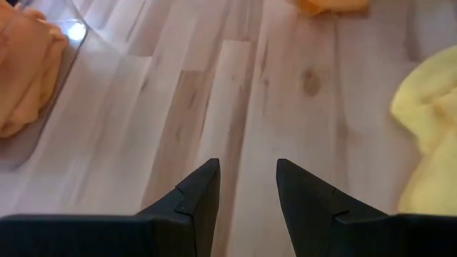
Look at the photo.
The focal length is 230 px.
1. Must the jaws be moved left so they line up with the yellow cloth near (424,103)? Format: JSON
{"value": false}
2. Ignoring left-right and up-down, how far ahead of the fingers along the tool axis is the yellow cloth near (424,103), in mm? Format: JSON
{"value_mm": 105}
